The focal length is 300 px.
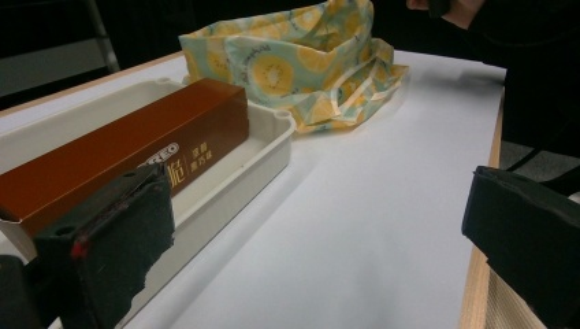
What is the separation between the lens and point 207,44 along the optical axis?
29.8 cm

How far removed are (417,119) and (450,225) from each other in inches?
6.45

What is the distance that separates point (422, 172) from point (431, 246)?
0.278ft

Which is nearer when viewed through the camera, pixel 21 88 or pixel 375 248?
pixel 375 248

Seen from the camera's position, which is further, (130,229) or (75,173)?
(75,173)

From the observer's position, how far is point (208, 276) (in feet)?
0.60

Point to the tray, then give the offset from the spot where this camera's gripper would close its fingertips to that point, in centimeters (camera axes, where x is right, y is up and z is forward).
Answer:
(264,155), offset (-2.9, 1.4, 11.2)

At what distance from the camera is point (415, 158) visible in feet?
0.93

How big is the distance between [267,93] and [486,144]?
23.0 centimetres

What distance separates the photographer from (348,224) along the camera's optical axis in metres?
0.22

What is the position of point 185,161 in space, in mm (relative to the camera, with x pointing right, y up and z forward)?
(-84, 3, 237)

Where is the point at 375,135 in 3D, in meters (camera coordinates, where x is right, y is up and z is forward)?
(0.091, 0.032, 0.317)

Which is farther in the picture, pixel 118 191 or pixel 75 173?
pixel 75 173

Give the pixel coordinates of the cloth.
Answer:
(301, 62)

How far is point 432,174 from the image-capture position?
0.861 feet

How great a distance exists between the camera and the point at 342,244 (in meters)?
0.20

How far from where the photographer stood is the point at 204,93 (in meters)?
0.26

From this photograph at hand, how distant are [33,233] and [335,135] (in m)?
0.25

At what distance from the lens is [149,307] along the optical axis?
16.8cm

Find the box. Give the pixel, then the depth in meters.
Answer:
(129, 158), 0.191 meters
